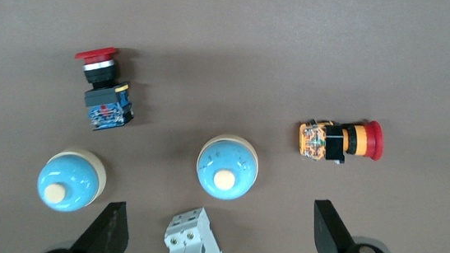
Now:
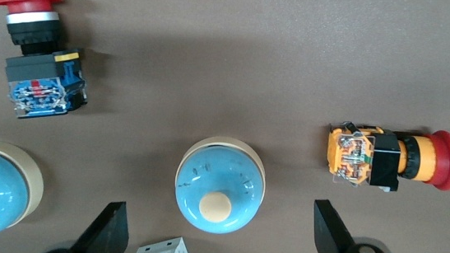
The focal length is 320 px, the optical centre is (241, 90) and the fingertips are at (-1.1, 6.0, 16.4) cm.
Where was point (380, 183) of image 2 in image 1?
[332, 158]
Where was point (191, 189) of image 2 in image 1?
[207, 170]
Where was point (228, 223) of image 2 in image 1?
[233, 191]
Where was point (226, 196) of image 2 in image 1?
[231, 173]
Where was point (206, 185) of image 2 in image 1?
[218, 166]
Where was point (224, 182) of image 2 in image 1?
[229, 164]
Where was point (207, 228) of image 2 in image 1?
[220, 196]
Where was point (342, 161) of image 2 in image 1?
[306, 145]
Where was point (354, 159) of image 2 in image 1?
[314, 143]
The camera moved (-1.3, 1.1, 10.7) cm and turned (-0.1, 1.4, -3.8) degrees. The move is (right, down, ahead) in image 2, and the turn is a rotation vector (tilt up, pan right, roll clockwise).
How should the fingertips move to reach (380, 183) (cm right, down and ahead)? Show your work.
Same point in image 1: (332, 158)
Lens distortion: small
With the camera's turn undone = (332, 158) rotated by (0.1, -1.4, 3.8) degrees = (319, 163)
Shift in x = 319 - 380 = -61 px
Pixels from centre = 319 - 241 = 78 px
Depth = (focal length * move right - pixels from centre * move ahead) / shift = (320 * (-1.3) - 78 * 10.7) / (-61) = (-416 - 834.6) / (-61) = -1250.6 / (-61) = 20.5 cm
Right of the camera = (x - centre x) * depth / focal length = (380 - 241) * 20.5 / 320 = 8.9 cm
Down from the camera = (y - centre y) * depth / focal length = (183 - 90) * 20.5 / 320 = 6.0 cm
From the fingertips = (right, down, depth) - fingertips = (8.9, 6.0, 20.5) - (-1.1, 6.0, 16.4) = (10.0, 0.0, 4.1) cm
Between the fingers? no
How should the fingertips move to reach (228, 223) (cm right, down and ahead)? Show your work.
Same point in image 1: (233, 191)
Lens distortion: small
With the camera's turn undone = (233, 191) rotated by (0.1, -1.4, 3.8) degrees = (219, 189)
Shift in y = 189 - 223 = -34 px
Pixels from centre = 189 - 90 = 99 px
Depth = (focal length * move down - pixels from centre * move ahead) / shift = (320 * 1.1 - 99 * 10.7) / (-34) = (352 - 1059.3) / (-34) = -707.3 / (-34) = 20.8 cm
Right of the camera = (x - centre x) * depth / focal length = (228 - 241) * 20.8 / 320 = -0.8 cm
Down from the camera = (y - centre y) * depth / focal length = (223 - 90) * 20.8 / 320 = 8.6 cm
From the fingertips = (right, down, depth) - fingertips = (-0.8, 8.6, 20.8) - (-1.1, 6.0, 16.4) = (0.3, 2.6, 4.4) cm
Between the fingers? no
